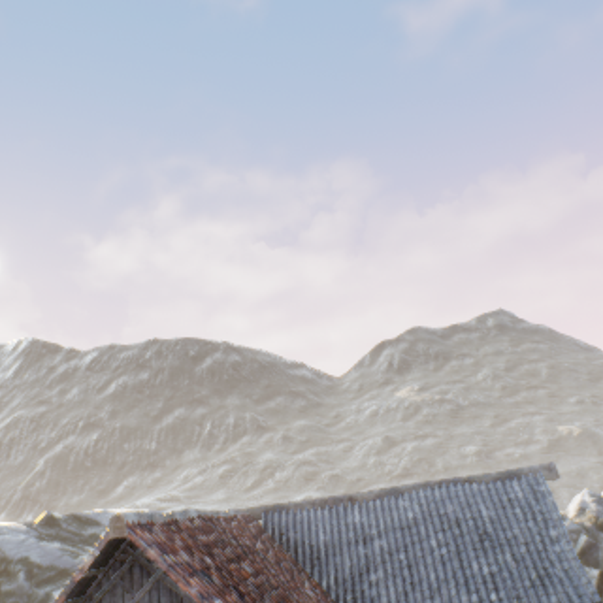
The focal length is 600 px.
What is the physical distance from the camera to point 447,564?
13631mm

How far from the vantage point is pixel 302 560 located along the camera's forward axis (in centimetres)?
1440

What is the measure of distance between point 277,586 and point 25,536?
67.2ft

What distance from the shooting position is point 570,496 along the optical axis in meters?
58.9

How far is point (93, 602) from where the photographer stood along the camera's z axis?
8.83m

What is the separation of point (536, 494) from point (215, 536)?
26.1 feet

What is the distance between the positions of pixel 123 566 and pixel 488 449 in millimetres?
75502

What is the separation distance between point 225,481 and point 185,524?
236 ft

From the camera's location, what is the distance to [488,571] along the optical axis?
13.3 m

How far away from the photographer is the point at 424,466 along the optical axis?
2930 inches

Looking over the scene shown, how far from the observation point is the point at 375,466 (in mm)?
77707

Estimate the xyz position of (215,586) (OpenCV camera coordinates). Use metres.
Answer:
(-1.28, 4.18, 8.66)

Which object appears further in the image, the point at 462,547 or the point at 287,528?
the point at 287,528

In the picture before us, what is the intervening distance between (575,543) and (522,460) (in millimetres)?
54127

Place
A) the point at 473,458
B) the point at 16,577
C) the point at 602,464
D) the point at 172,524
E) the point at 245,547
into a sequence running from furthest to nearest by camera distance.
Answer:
the point at 473,458 > the point at 602,464 > the point at 16,577 > the point at 245,547 > the point at 172,524

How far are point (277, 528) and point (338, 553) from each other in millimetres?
1710

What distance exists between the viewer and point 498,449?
78337mm

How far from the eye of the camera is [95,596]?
29.1ft

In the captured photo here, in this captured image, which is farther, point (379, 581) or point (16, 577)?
point (16, 577)

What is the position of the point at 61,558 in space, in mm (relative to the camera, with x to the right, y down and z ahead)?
(-10552, 11337, 25542)

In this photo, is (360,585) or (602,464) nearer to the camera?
(360,585)

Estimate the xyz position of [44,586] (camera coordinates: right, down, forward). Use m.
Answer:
(-10.76, 11.98, 24.29)

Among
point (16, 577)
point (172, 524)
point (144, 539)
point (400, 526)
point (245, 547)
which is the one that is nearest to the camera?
point (144, 539)
